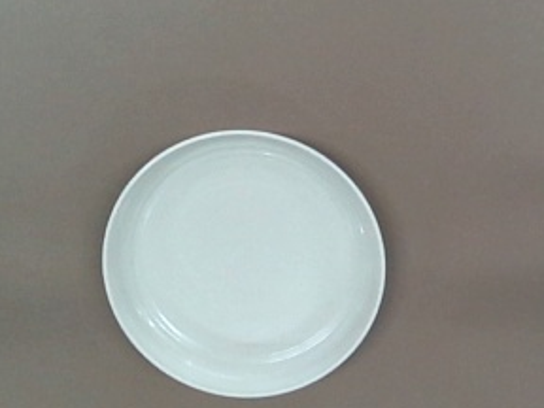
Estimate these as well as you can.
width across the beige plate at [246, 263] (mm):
200
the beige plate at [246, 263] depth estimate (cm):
53.5
